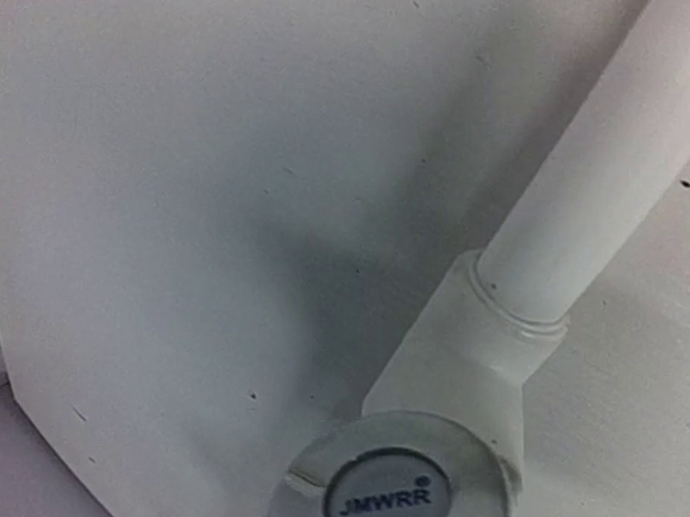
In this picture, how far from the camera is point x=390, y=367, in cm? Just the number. 12.5
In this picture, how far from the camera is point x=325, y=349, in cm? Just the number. 19.0
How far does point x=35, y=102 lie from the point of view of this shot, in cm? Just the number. 27.0
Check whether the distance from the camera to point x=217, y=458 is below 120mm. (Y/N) N.
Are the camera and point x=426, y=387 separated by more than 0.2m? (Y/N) N.
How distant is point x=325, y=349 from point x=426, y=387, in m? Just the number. 0.083
